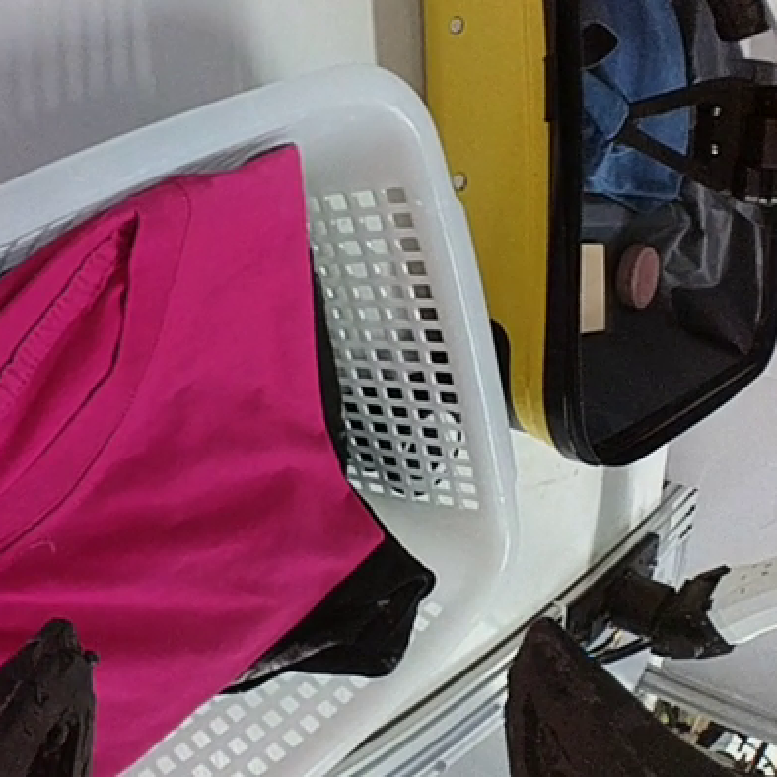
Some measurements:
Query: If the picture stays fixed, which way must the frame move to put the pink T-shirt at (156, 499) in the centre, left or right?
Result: left
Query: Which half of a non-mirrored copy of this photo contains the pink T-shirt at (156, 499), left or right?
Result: left
